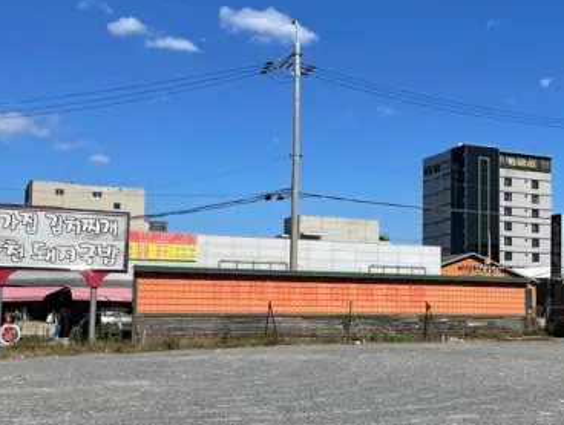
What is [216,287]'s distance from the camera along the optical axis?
27.5 m

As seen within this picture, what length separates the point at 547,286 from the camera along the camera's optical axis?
45210 millimetres

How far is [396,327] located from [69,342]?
11.9 m

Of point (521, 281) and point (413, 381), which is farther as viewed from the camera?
point (521, 281)

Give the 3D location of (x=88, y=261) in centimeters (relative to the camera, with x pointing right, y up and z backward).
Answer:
(-632, -165, -2605)

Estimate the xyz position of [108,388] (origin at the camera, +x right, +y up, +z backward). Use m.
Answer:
(-3.03, -3.11, -13.72)

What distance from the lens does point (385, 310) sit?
97.0ft

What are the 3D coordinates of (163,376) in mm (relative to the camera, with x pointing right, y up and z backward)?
(-2403, -3354, -15827)

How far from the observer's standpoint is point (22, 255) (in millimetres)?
25253

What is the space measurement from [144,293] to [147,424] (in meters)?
17.2

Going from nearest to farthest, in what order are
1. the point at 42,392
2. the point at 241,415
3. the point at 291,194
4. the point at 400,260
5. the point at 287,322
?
the point at 241,415 → the point at 42,392 → the point at 287,322 → the point at 291,194 → the point at 400,260

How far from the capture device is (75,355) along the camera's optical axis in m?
23.4

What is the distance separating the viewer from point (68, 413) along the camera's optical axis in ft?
35.4

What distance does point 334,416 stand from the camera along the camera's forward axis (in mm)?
10057

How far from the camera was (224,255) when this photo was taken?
196 feet

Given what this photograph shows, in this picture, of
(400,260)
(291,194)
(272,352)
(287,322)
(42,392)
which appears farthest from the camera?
(400,260)

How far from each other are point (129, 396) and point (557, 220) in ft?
125

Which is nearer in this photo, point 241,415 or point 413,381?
point 241,415

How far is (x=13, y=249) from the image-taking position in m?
25.2

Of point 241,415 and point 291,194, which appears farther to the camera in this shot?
point 291,194

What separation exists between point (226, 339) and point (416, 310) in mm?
7987

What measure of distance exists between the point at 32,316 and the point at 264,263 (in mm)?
20236

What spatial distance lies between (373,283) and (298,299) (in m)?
3.22
